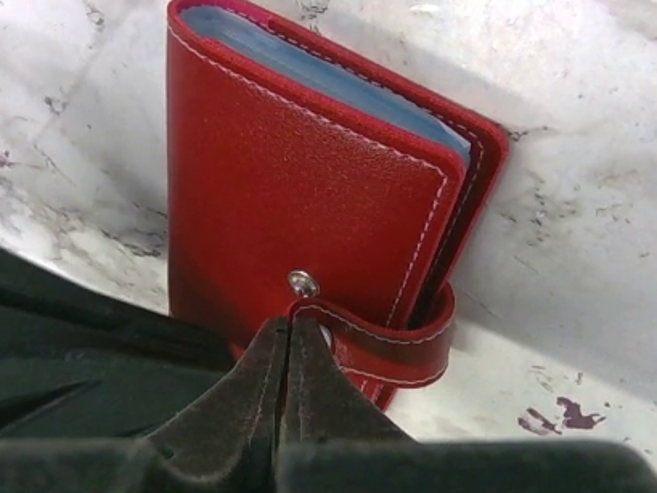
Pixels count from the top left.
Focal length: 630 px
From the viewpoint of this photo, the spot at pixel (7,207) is 27 centimeters away.
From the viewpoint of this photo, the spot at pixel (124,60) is 17 centimeters away.
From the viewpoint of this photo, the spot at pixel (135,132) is 19 centimeters away.
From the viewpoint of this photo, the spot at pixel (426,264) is 12 centimeters away.
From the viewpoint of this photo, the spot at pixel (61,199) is 23 centimeters away.
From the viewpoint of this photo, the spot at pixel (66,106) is 20 centimeters away.
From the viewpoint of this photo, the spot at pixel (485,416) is 17 centimeters away.
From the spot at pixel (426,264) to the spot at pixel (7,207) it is 21 centimeters.
